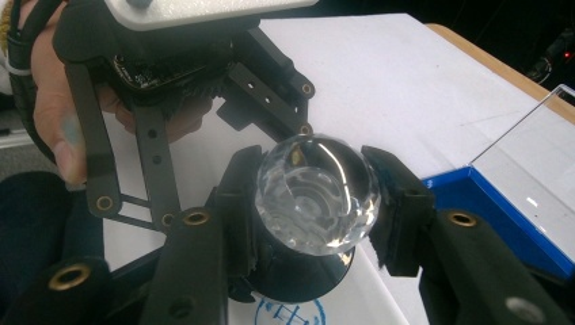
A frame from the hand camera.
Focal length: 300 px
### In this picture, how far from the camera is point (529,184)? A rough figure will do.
approx. 0.27 m

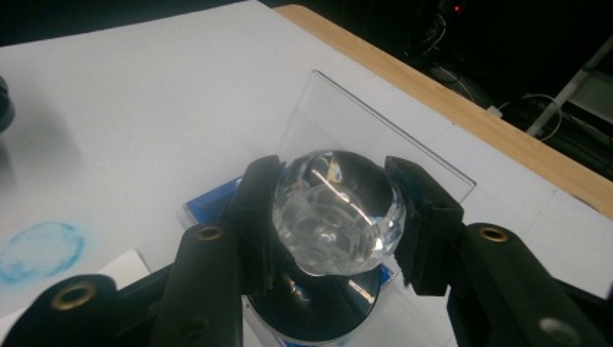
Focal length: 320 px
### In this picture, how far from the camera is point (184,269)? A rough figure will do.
approx. 0.06 m

